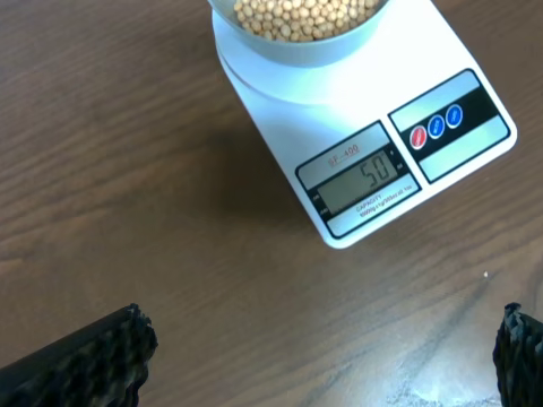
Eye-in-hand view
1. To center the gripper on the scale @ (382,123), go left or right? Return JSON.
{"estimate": "right"}
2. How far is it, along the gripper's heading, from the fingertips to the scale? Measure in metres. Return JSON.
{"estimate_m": 0.174}
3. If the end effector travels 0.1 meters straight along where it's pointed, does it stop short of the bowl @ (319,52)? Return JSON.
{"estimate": true}
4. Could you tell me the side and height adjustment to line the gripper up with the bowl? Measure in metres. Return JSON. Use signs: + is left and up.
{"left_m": 0.003, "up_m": 0.058}
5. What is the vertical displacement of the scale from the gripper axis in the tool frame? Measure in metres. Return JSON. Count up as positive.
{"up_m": 0.012}
